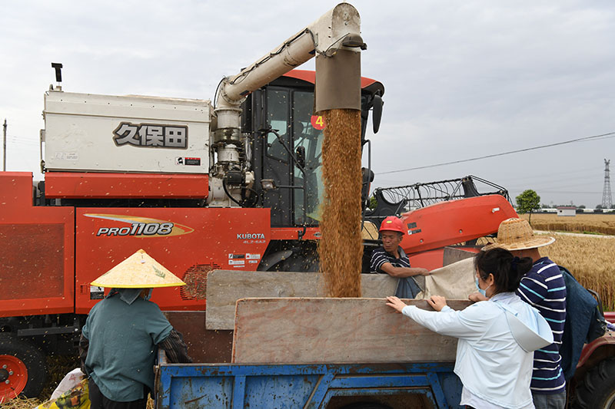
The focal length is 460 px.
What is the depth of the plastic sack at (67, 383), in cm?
308.6
